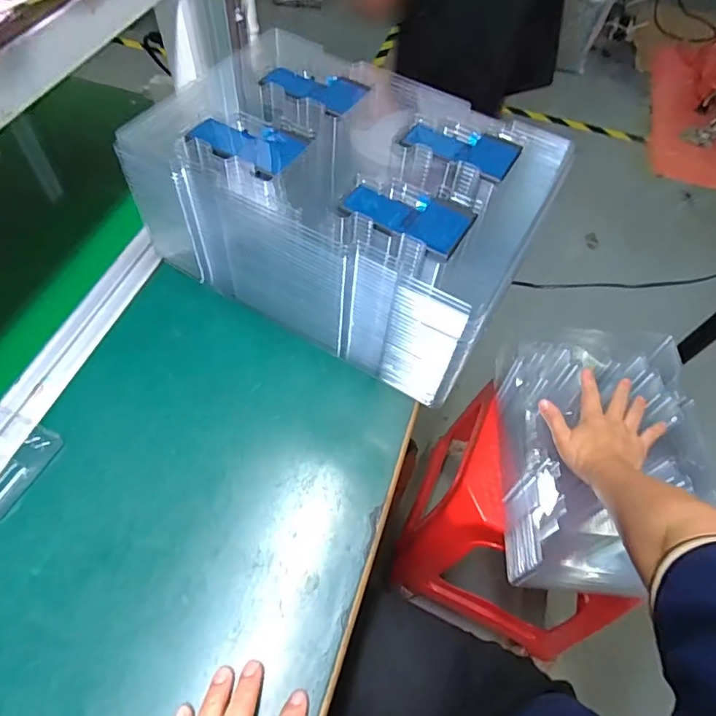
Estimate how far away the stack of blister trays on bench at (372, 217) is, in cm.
49.2
